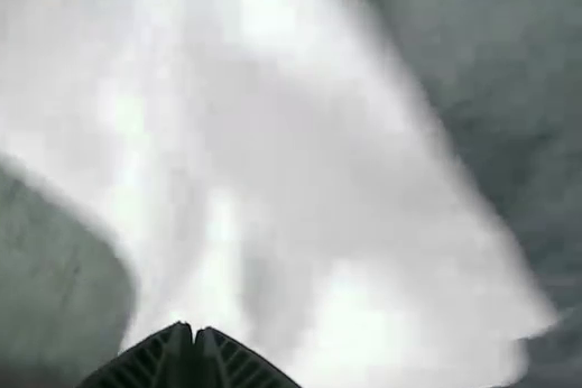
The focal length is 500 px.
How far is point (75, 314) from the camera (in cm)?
21.3
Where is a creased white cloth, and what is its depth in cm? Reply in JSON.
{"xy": [243, 137], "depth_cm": 16.1}
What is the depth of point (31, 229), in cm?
18.8
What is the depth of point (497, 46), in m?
0.137
